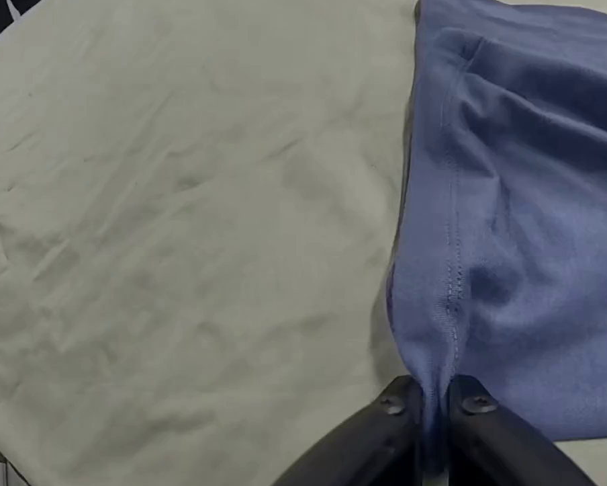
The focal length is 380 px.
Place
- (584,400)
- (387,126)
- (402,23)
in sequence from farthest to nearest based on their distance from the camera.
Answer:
(402,23) > (387,126) > (584,400)

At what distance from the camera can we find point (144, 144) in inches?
7.70

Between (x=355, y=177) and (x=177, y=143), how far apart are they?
0.309 ft

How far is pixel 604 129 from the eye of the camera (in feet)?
0.508

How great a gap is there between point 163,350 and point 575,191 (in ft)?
0.628

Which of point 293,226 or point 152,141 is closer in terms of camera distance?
point 293,226

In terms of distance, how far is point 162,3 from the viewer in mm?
324

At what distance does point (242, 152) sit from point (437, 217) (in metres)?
0.094

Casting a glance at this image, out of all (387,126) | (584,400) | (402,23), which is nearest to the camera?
(584,400)

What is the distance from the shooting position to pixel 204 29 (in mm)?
262

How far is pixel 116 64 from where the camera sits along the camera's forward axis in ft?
0.876

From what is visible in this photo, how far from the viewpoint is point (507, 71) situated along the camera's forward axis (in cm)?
17.6

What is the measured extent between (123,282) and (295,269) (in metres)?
0.072

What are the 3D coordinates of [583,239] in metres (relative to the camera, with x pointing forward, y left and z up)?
(0.135, -0.122, 0.000)

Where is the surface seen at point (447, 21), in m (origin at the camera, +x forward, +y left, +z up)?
(0.200, -0.082, 0.140)

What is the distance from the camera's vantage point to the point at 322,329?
13.1cm

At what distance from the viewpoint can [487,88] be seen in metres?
0.171

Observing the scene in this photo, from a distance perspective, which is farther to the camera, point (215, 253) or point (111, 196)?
point (111, 196)

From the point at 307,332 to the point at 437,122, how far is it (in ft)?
0.388

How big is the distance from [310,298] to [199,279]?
44 millimetres

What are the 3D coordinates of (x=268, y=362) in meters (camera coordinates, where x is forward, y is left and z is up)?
(0.129, 0.013, -0.040)

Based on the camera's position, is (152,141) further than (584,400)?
Yes

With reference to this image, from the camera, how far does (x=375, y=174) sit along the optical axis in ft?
0.560
